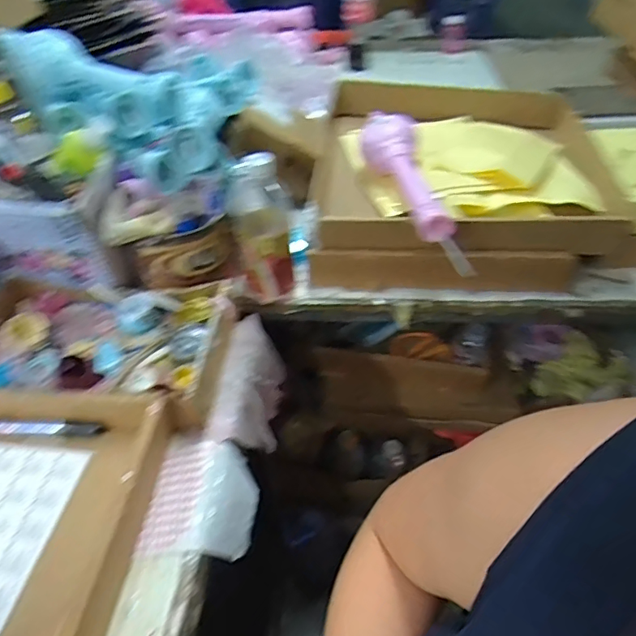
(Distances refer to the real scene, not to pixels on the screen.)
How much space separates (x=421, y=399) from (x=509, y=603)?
28.56 inches

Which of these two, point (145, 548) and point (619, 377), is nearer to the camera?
point (145, 548)

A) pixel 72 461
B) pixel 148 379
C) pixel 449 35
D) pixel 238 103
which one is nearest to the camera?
pixel 72 461

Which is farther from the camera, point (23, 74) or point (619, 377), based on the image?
point (619, 377)

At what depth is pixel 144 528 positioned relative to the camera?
48.3 cm

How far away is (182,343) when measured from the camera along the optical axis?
2.067ft

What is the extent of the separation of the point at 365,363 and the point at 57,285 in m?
0.503

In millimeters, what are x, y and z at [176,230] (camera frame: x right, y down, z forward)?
(-167, -103, 625)

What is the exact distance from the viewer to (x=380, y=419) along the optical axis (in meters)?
0.955

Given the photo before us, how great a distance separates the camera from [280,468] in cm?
95.4

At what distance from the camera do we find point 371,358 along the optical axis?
3.055 feet

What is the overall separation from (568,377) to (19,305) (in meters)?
0.993

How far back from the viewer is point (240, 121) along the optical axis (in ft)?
2.521

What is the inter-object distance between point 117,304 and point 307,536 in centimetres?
57.7

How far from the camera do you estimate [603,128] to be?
1.052 metres

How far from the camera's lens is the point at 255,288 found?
2.308ft

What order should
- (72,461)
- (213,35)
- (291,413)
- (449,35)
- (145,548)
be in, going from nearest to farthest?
(145,548)
(72,461)
(291,413)
(213,35)
(449,35)

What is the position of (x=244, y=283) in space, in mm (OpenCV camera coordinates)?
(-98, -46, 706)

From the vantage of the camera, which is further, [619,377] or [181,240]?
[619,377]

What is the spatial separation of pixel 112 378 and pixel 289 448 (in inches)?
17.59

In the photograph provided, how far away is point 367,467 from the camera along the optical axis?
1088 mm

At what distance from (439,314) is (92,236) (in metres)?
0.445

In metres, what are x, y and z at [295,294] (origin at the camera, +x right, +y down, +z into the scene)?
(-0.030, -0.031, 0.716)
